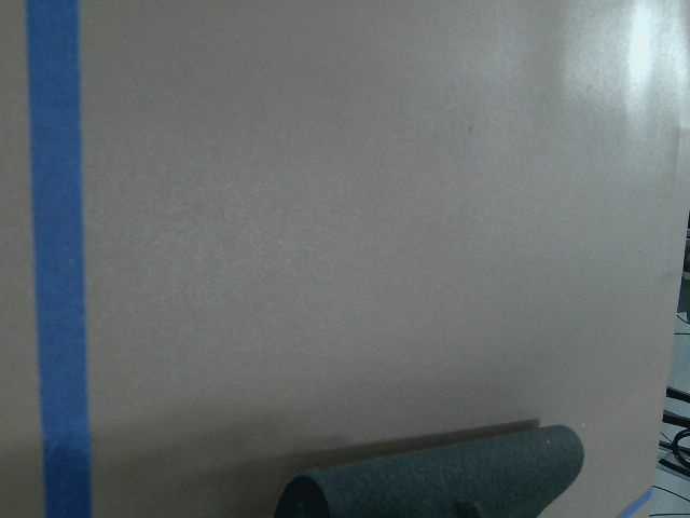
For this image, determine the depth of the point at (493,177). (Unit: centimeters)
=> 21.6 centimeters.
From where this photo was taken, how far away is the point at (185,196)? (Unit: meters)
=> 0.133 meters.
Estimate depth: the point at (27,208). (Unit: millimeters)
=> 111 millimeters.
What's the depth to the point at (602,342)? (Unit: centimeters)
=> 30.5 centimeters.
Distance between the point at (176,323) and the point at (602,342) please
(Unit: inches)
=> 10.5 inches.
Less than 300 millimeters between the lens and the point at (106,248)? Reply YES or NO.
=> YES.
